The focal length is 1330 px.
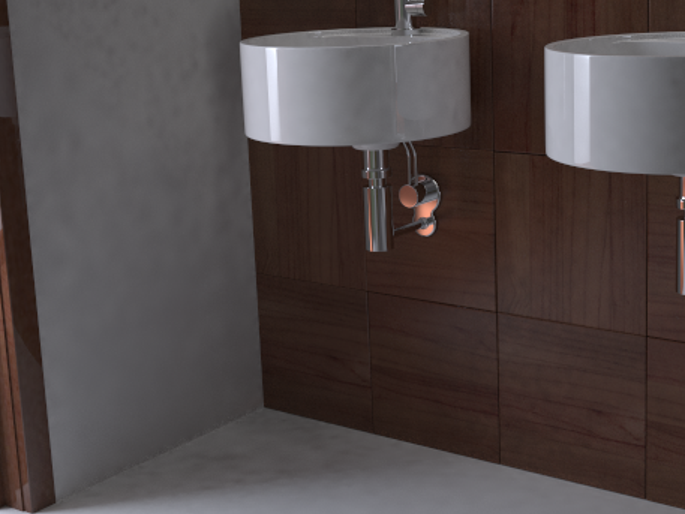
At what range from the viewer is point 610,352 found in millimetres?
2448

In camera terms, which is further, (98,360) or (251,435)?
(251,435)

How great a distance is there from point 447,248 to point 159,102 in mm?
649

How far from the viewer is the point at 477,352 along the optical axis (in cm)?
264

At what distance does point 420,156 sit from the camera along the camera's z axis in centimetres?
262

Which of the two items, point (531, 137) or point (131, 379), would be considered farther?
point (131, 379)

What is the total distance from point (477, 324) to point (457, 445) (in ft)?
0.89

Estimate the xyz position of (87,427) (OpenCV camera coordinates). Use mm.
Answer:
(-501, 336, 2631)

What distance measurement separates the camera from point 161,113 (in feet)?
8.81

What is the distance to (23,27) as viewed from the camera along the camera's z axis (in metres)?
2.39

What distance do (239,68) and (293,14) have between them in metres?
0.19

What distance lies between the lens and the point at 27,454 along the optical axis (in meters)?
2.52

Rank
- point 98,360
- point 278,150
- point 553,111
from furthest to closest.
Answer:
point 278,150 → point 98,360 → point 553,111

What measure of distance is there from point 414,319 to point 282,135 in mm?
607

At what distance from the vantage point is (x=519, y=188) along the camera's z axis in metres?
2.49

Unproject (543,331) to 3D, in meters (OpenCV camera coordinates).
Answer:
(0.38, 0.14, 2.53)

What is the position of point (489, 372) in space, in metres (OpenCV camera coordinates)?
(0.29, 0.23, 2.63)

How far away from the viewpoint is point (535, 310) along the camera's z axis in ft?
8.30

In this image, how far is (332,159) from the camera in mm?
2762

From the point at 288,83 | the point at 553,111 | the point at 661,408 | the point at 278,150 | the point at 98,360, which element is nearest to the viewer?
the point at 553,111

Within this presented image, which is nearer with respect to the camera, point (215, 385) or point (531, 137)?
point (531, 137)

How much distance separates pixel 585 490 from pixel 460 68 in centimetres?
84

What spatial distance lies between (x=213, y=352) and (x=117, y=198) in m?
0.45
